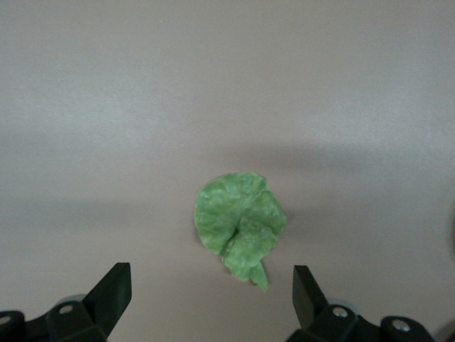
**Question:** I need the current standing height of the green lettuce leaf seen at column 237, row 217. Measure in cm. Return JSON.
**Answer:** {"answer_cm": 1.9}

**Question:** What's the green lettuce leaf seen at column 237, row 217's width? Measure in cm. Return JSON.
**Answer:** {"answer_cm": 10.6}

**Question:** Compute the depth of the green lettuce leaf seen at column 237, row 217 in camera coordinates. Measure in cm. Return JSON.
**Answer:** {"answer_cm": 33.7}

